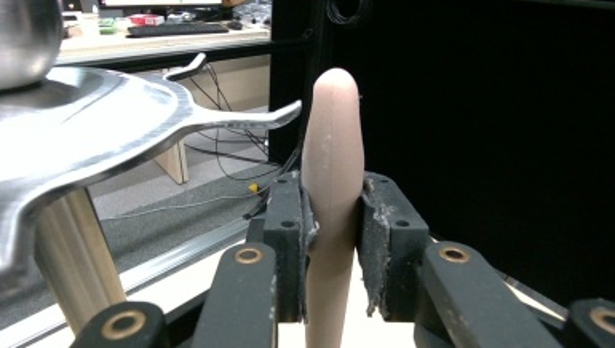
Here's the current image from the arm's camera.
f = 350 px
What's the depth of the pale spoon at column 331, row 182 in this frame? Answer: Estimated at 9.2 centimetres.
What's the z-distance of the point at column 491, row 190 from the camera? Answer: It's roughly 115.8 centimetres from the lens.
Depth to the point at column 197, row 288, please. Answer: Around 51.1 centimetres.
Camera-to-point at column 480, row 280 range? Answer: 6.3 centimetres from the camera.
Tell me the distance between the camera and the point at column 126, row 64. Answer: That's 99.3 centimetres.
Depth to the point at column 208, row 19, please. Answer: Roughly 185.7 centimetres.
